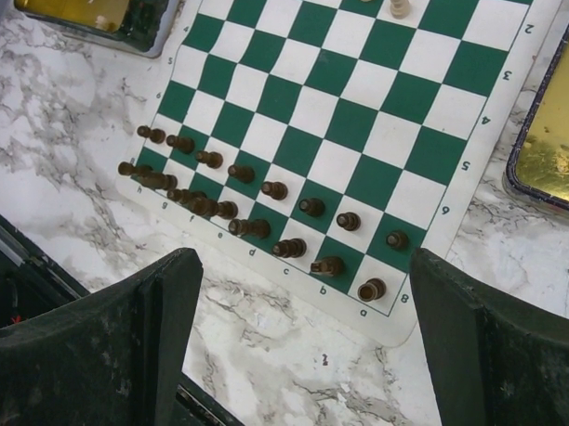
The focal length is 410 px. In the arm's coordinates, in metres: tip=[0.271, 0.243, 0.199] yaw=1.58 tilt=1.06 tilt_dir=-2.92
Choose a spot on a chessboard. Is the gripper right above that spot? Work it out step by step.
Chessboard: at (330, 108)
Going straight down, the gripper lands at: (393, 261)
Error right in the image ≈ -0.049 m
Error up in the image ≈ 0.131 m
Image right, in the arm's axes = (cos(yaw), sin(yaw)) = (cos(1.58), sin(1.58)) = (-0.009, 1.000)
Image up, in the arm's axes = (-sin(yaw), cos(yaw)) = (-1.000, -0.009)
Move = error right * image right + error up * image up = -0.049 * (-0.009, 1.000) + 0.131 * (-1.000, -0.009) = (-0.131, -0.050) m
Goal = tip + move = (0.271, 0.243) + (-0.131, -0.050) = (0.140, 0.193) m
Distance to move = sqrt((-0.131)^2 + (-0.050)^2) = 0.140 m
Lined up (within 0.02 m)? 0.140 >= 0.02, so no
